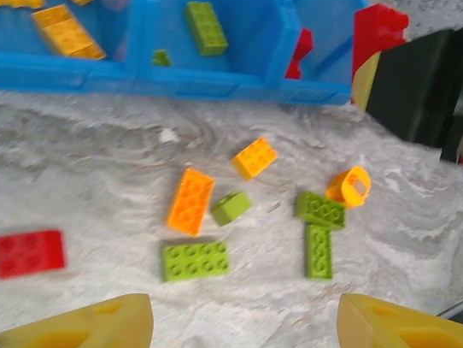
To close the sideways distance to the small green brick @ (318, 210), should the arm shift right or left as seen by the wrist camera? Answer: right
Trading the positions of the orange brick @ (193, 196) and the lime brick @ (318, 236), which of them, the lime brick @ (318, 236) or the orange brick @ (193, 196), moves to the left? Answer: the lime brick
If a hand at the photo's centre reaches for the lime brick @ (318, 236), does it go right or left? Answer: right
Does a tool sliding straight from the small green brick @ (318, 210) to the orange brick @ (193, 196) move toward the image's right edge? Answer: no
